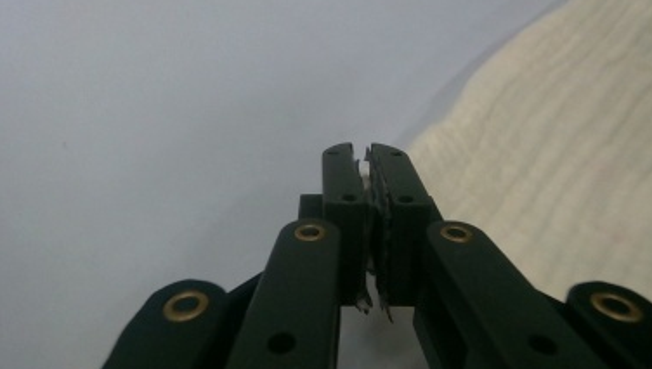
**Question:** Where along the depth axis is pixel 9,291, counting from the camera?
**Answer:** roughly 11.1cm

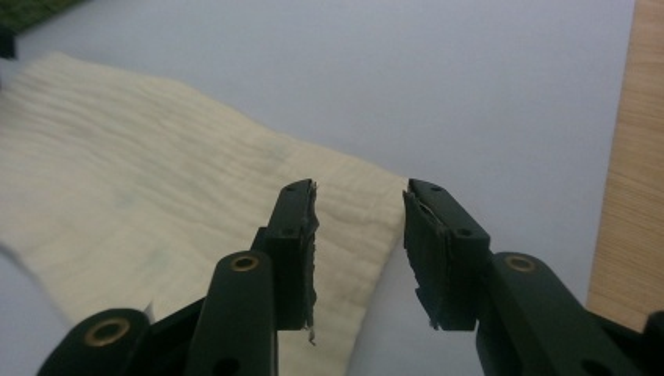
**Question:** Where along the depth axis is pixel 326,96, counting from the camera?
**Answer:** roughly 23.0cm

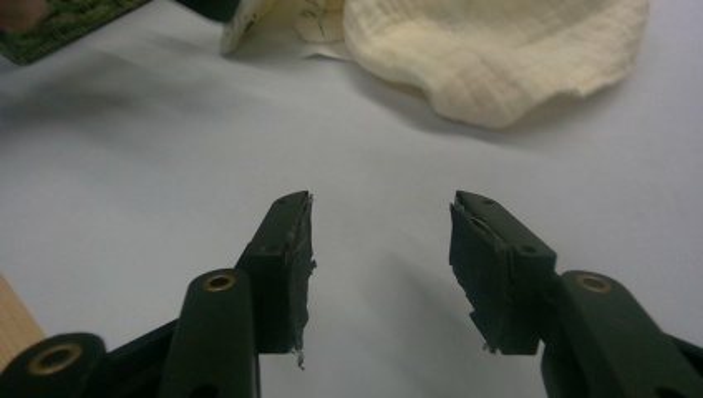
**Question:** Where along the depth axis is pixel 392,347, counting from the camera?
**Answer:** roughly 11.8cm

